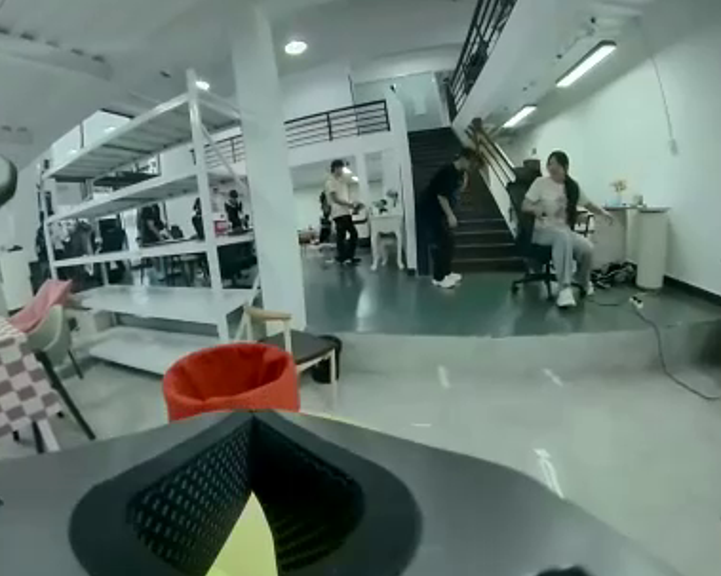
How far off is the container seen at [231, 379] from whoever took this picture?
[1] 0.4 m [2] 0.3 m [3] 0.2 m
[1]
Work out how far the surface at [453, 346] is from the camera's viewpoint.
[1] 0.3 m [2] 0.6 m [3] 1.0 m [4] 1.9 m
[4]
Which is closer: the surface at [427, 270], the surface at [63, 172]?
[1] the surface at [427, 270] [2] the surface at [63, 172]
[2]
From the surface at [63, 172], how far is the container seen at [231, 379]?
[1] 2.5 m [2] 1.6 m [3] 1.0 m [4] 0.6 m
[1]
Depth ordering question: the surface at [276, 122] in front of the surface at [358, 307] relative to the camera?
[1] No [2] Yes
[2]
